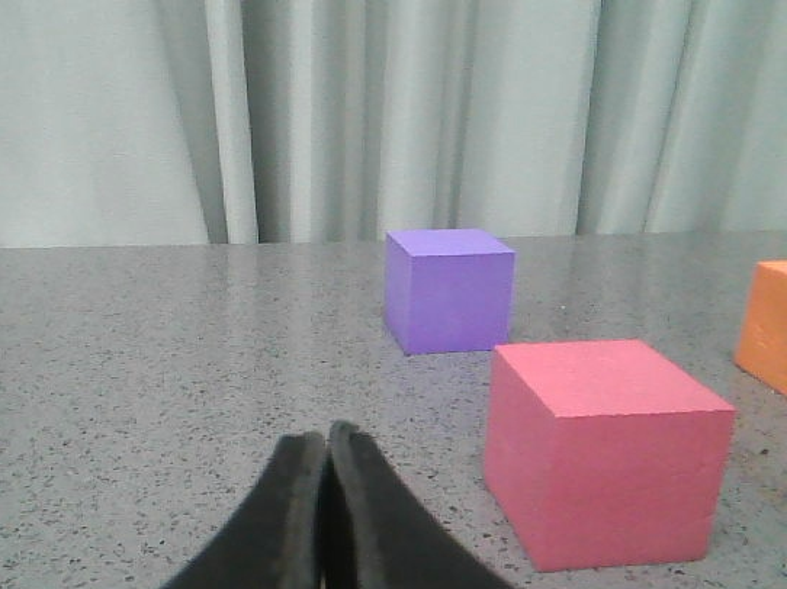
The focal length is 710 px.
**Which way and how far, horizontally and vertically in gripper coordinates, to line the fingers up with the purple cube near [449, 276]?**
8 cm right; 5 cm down

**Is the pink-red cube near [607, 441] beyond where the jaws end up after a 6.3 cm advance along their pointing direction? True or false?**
true

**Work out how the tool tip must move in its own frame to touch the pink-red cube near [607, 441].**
9 cm right; 5 cm down; 10 cm forward

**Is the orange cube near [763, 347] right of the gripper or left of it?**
right

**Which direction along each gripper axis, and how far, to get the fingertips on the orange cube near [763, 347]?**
24 cm right; 8 cm down; 26 cm forward

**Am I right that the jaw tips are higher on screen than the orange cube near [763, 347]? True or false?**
false

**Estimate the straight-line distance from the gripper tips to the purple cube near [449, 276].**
~30 cm

